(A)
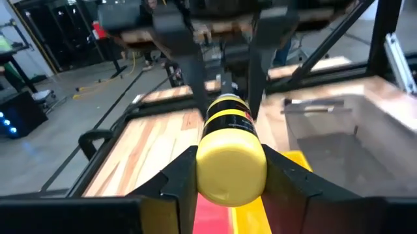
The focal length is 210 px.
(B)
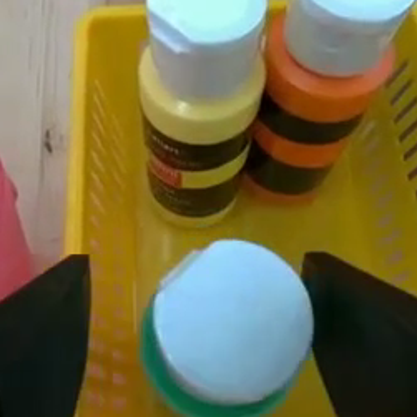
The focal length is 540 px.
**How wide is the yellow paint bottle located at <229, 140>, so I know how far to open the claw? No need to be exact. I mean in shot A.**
about 3 cm

